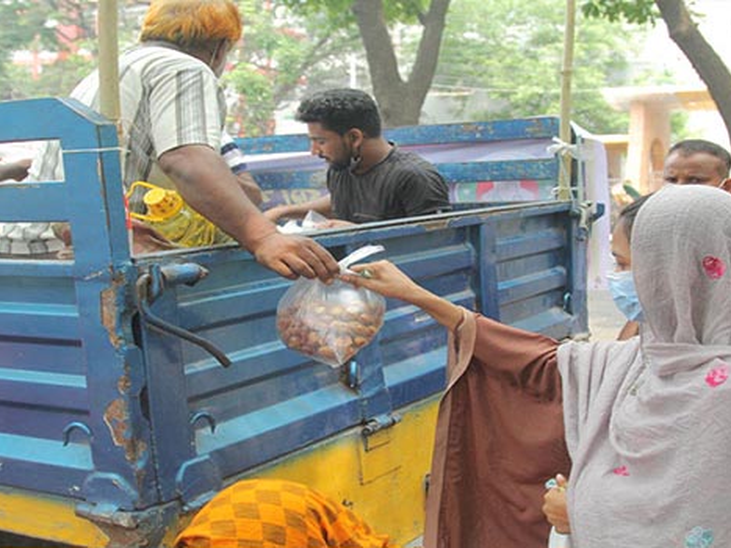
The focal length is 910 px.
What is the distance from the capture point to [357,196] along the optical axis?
3869 millimetres

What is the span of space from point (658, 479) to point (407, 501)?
1.13m

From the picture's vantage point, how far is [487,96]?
2592 cm

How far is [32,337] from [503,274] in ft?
6.06

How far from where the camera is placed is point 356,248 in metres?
2.47

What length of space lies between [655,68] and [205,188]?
128 ft

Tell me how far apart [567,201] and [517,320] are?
2.27 feet

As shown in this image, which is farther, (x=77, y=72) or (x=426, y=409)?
(x=77, y=72)

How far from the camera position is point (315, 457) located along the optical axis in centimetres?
233

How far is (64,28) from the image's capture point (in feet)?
77.4

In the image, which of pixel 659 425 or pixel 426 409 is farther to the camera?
pixel 426 409

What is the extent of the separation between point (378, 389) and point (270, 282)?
512 millimetres

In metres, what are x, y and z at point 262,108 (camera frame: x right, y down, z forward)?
(-2.45, -3.91, 21.56)

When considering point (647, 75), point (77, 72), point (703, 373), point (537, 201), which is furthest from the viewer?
point (647, 75)

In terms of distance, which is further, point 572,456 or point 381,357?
point 381,357

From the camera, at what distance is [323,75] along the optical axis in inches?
943

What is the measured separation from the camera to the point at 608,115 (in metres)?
27.7

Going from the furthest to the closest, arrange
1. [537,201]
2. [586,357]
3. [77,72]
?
[77,72] > [537,201] > [586,357]

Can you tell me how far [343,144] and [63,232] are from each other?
1673mm

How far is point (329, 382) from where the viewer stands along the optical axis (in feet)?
8.05

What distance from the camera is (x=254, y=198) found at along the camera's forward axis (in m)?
2.63

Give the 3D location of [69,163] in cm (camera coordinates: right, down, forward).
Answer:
(-59, -22, 182)

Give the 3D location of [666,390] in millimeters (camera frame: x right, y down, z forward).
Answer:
(552, 214, 1679)
